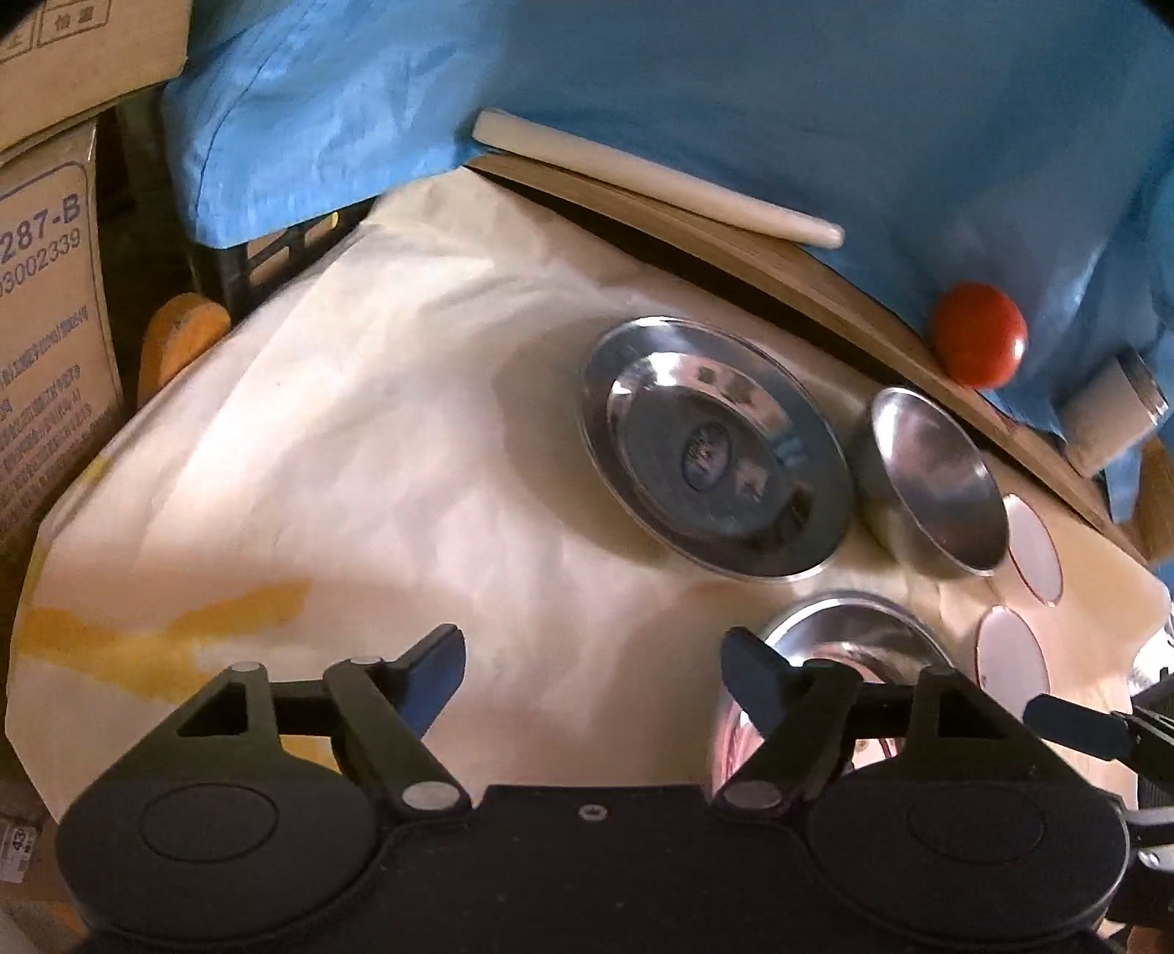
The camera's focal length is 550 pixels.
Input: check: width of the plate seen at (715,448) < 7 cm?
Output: No.
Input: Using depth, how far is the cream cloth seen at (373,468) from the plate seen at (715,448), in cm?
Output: 17.6 cm.
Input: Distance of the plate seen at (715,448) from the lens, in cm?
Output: 29.2 cm.
